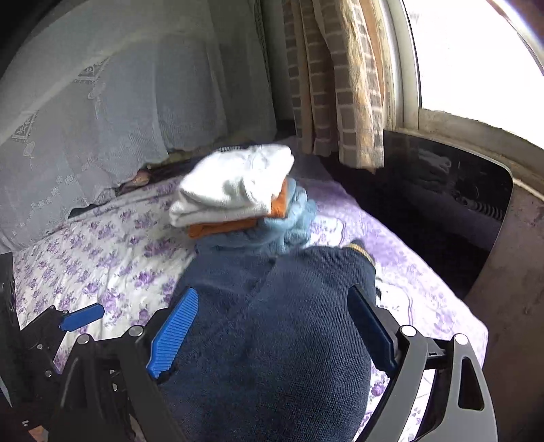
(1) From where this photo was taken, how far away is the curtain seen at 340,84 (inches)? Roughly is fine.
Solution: It's about 13 inches away.
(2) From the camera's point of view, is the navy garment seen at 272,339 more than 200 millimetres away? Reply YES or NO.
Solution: NO
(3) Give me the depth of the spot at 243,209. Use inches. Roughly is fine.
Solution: 11 inches, roughly.
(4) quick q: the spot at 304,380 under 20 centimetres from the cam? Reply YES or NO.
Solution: YES
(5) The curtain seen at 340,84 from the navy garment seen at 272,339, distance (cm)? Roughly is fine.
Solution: Roughly 44 centimetres in a straight line.
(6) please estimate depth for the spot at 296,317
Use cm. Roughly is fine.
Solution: 14 centimetres from the camera.
